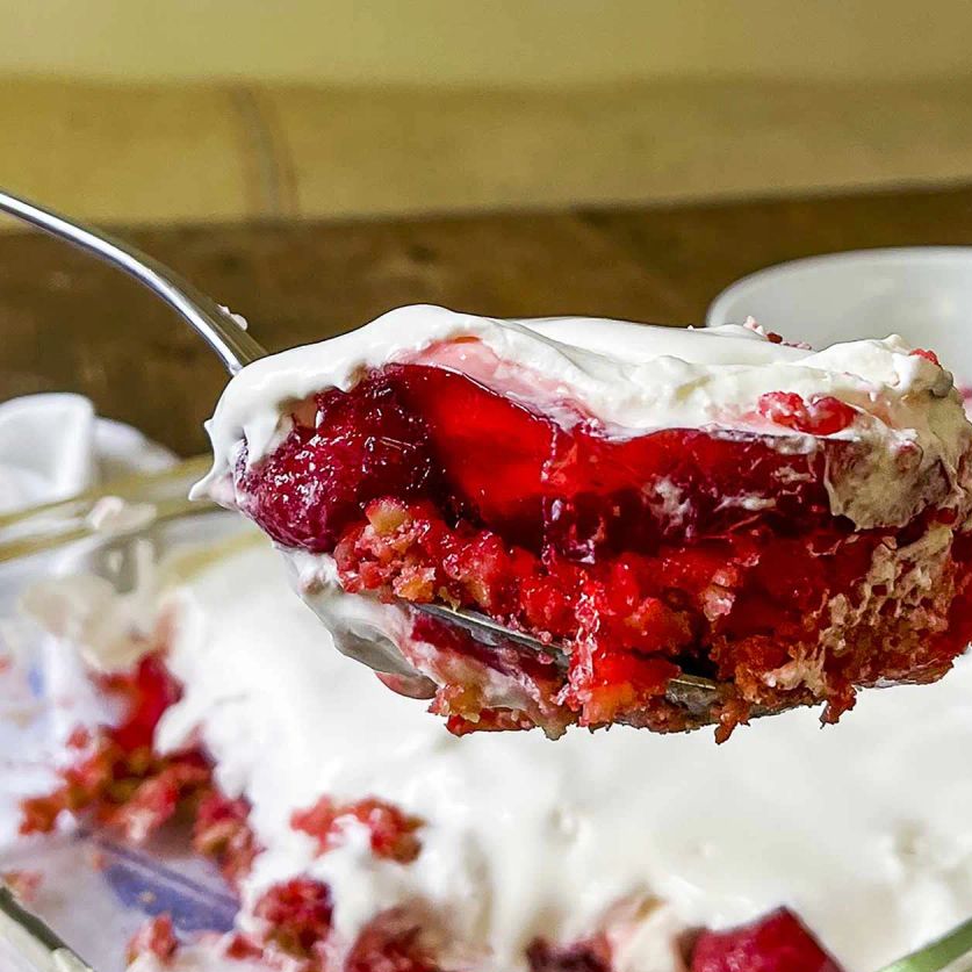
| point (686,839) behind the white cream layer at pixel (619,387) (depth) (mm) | 69 |
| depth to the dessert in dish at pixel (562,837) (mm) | 299 |
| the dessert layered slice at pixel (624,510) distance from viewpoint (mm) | 232 |
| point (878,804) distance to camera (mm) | 305 |
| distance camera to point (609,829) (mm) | 299 |
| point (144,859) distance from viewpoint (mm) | 319 |
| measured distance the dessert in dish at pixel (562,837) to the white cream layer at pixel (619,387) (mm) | 88 |
